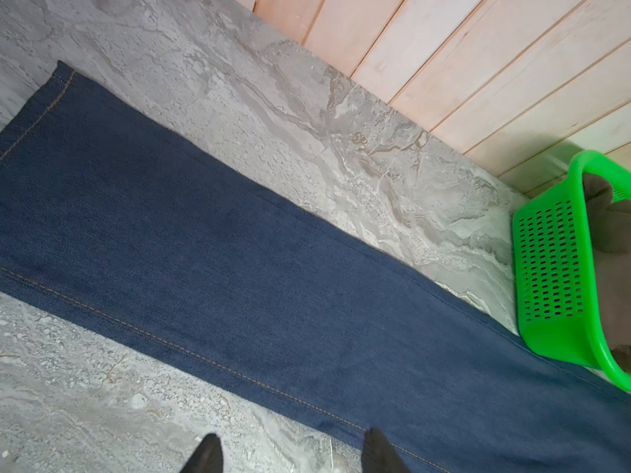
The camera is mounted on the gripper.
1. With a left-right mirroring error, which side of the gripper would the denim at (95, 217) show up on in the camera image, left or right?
Right
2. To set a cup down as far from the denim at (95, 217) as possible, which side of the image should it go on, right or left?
Right
